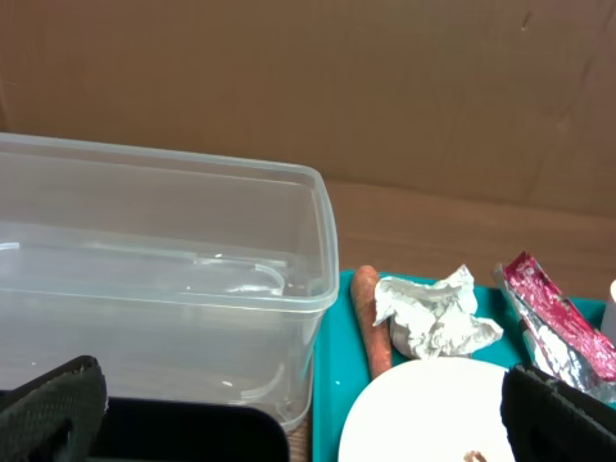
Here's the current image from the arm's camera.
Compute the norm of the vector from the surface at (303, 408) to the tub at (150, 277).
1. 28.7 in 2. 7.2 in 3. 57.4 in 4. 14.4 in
2
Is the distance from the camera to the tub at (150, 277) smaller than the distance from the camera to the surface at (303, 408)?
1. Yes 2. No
2
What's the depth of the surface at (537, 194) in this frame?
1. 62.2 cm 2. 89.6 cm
1
